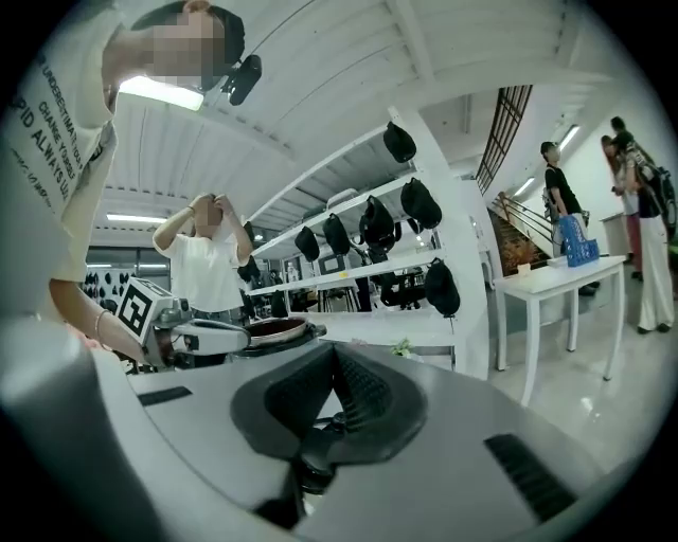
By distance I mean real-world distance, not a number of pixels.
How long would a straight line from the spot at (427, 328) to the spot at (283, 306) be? 1.101 m
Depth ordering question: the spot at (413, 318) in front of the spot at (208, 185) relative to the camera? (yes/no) Yes
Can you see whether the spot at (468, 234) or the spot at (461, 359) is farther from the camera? The spot at (468, 234)
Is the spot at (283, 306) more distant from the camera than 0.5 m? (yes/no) Yes
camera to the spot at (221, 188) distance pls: 2.378 m
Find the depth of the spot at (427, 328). 0.814 m
